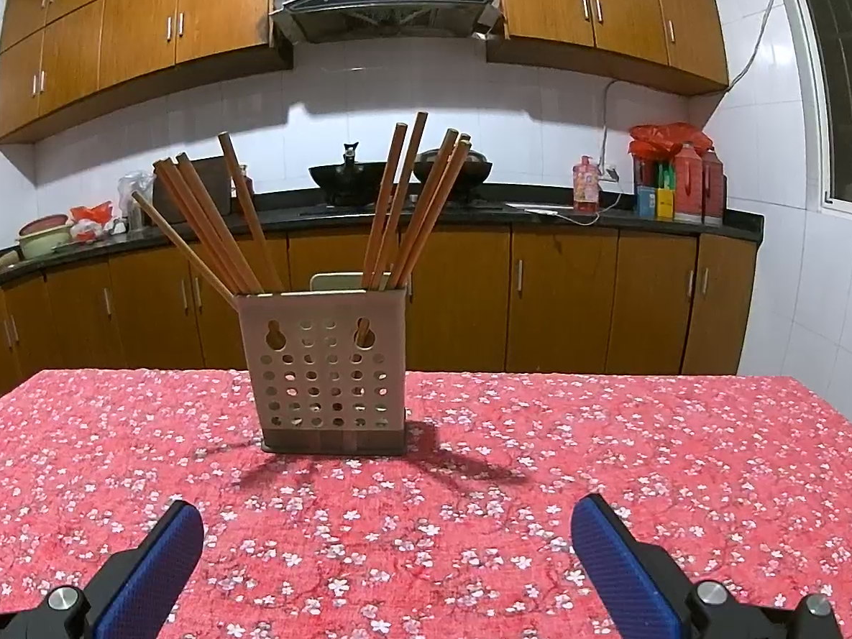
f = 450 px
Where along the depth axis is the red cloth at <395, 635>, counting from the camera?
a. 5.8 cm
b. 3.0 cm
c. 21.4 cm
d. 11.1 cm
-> c
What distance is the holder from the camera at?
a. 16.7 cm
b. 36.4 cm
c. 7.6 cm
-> b
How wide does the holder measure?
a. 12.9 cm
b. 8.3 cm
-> a
